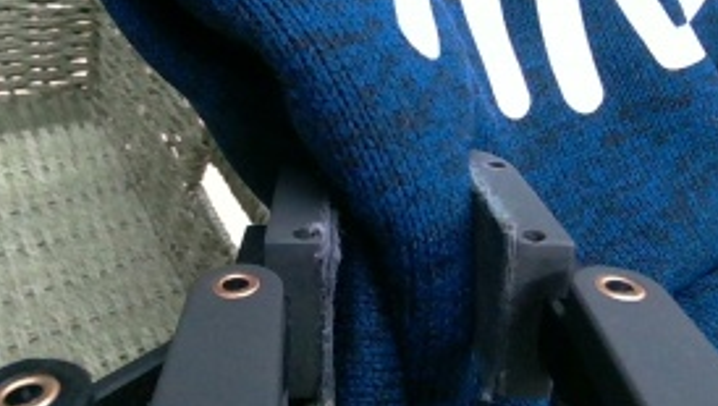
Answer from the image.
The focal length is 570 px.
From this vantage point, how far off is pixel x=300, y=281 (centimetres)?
Around 7.8 centimetres
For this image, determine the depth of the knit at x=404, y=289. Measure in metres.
Around 0.088 metres
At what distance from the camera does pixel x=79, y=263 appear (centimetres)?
Around 30.6 centimetres
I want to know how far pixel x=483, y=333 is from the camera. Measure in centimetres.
Around 8.7 centimetres
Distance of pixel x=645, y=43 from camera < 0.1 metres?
No
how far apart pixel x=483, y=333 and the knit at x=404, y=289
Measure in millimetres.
Around 13 millimetres
